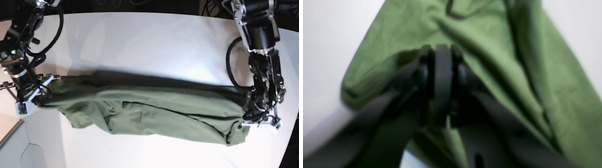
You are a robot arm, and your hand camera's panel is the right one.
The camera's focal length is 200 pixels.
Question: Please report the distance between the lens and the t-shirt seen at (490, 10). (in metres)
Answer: Roughly 0.205 m.

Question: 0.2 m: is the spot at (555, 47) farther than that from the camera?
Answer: Yes.

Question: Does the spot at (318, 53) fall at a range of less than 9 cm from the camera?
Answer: No.

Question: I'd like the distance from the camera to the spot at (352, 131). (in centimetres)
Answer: Roughly 6.2 cm.

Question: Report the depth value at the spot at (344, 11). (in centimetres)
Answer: Roughly 15.3 cm.

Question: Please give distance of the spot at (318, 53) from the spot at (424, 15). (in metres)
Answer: Roughly 0.093 m.

